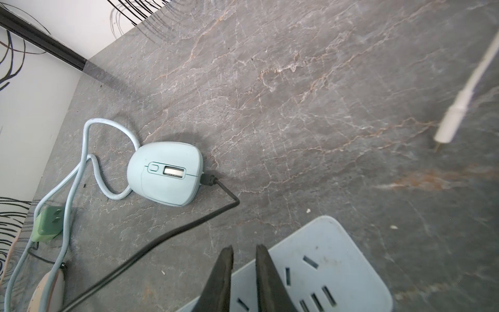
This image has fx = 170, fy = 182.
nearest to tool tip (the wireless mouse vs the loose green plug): the wireless mouse
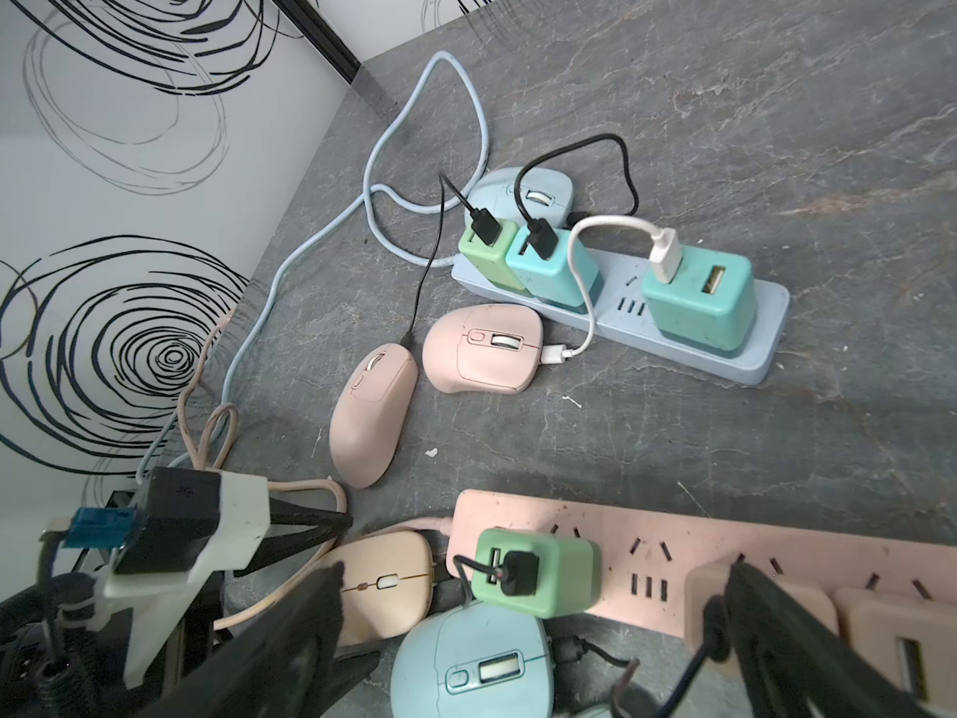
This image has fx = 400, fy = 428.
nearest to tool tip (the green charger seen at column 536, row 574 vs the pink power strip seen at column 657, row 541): the green charger
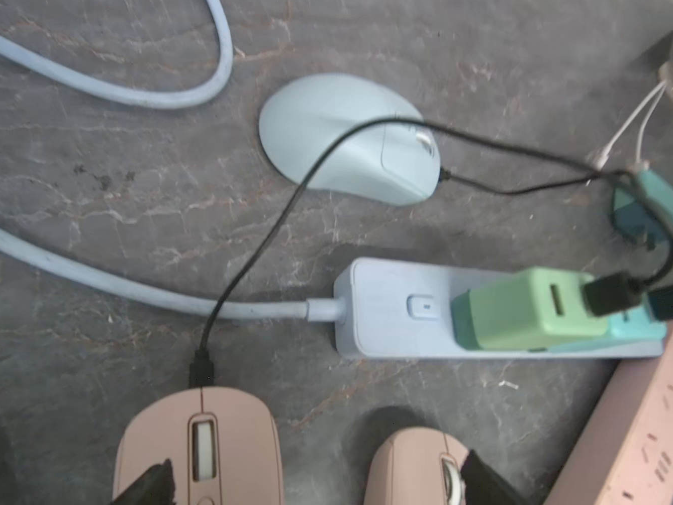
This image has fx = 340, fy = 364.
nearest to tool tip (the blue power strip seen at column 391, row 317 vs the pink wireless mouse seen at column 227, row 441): the pink wireless mouse
